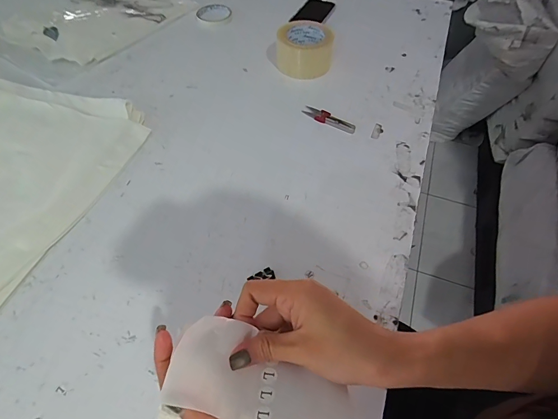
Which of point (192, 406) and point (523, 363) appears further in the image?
point (523, 363)

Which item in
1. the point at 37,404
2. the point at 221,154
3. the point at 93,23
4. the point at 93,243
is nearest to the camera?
the point at 37,404

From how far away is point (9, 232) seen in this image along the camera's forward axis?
1.454ft

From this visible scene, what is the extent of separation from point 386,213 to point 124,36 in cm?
64.8

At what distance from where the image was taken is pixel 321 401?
0.794 feet

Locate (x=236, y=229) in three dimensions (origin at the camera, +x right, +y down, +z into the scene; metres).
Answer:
(-0.060, 0.029, 0.478)

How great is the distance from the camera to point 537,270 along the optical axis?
988mm

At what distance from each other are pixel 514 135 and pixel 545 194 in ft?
1.088

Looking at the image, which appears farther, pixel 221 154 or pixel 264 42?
pixel 264 42

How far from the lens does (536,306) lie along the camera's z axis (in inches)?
12.53

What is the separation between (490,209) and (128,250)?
145.0 cm

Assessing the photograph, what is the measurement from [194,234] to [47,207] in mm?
212

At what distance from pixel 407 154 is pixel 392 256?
0.199m

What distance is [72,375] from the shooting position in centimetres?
36.6

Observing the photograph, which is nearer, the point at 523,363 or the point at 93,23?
the point at 523,363

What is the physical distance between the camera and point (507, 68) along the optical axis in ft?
4.302

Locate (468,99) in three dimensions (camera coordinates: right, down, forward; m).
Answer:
(0.819, -0.477, 1.470)

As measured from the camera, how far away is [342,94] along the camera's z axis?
0.645m

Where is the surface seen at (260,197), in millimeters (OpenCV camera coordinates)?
(-27, -18, 508)

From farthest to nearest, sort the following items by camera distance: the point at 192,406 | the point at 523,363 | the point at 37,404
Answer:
the point at 37,404 > the point at 523,363 > the point at 192,406

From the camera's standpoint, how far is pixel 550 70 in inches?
46.83

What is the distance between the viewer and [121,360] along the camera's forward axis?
375mm

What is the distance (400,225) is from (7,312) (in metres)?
0.514
